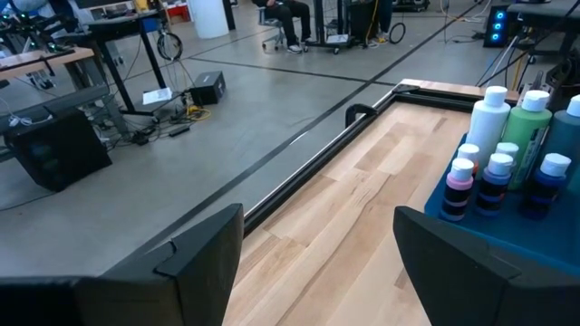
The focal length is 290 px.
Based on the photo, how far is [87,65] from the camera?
101.47 inches

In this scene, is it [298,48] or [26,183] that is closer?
[26,183]

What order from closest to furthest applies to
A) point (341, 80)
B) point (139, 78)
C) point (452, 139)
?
point (452, 139)
point (341, 80)
point (139, 78)

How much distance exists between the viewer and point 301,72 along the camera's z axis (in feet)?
12.460

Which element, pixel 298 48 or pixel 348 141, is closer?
pixel 348 141

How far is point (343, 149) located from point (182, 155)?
2.121m

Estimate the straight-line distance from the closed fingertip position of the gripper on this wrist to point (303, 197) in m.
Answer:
0.431

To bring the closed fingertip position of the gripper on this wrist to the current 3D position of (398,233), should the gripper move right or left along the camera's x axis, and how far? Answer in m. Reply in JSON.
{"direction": "right", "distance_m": 0.027}

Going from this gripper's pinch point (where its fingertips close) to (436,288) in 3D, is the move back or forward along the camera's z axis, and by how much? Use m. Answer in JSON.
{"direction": "back", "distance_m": 0.029}

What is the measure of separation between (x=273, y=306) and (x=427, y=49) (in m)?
4.375

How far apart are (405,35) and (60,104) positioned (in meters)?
4.576

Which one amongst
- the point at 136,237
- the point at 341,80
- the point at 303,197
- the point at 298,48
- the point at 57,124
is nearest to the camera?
the point at 303,197

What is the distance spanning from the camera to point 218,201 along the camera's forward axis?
6.369 feet

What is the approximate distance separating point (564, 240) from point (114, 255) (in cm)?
192.6

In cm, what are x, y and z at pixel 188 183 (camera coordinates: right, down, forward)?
(-76.3, 13.0, 215.7)

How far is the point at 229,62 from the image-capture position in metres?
4.581

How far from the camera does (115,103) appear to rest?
8.941 ft

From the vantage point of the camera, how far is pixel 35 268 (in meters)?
1.666

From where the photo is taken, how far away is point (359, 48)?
4.329 metres

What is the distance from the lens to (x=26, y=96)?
3372 mm

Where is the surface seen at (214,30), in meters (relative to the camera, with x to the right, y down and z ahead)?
(-1.522, -2.638, 5.680)

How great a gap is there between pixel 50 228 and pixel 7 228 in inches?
13.37

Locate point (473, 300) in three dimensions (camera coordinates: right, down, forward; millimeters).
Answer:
(42, 31, 67)

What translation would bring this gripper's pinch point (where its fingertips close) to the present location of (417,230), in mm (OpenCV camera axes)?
(28, 1, -20)

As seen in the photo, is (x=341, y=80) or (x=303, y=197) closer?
(x=303, y=197)

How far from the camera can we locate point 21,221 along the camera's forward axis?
2.040 meters

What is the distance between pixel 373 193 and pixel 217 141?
88.81 inches
